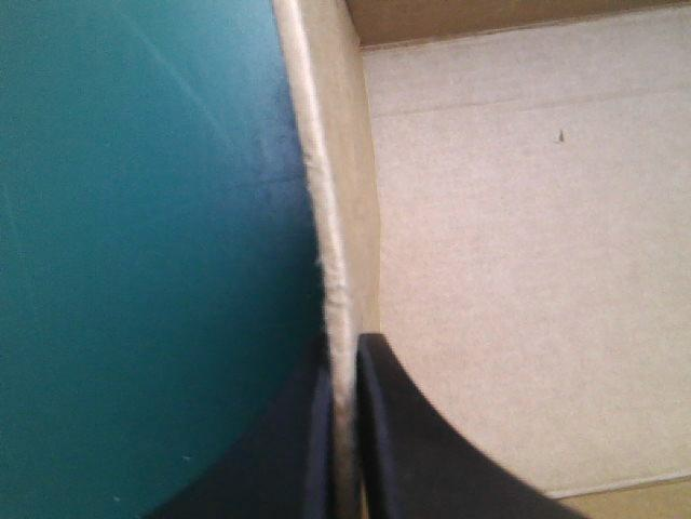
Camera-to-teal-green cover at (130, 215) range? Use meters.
0.191 m
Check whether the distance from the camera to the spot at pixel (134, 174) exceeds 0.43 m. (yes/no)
No
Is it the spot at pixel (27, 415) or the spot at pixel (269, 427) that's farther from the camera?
The spot at pixel (27, 415)
